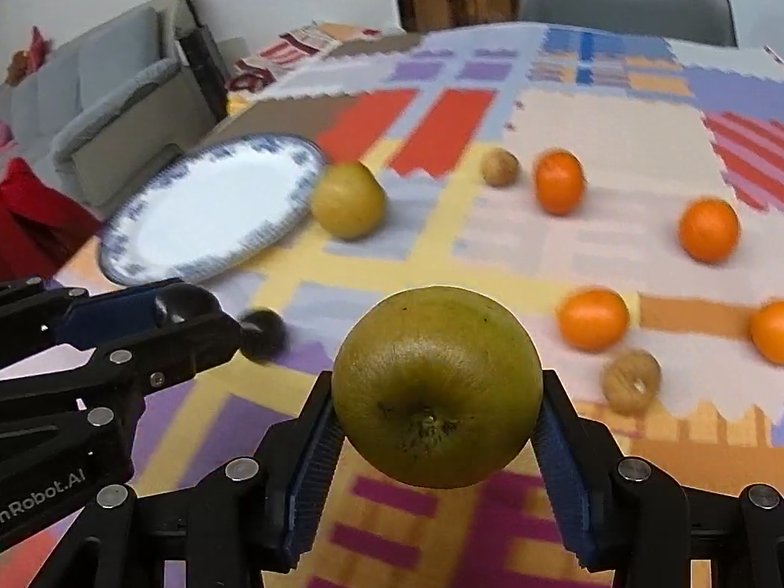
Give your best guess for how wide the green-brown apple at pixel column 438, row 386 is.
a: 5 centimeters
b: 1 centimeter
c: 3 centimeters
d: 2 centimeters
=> a: 5 centimeters
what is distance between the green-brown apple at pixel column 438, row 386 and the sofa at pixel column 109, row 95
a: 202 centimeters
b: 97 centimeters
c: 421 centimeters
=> a: 202 centimeters
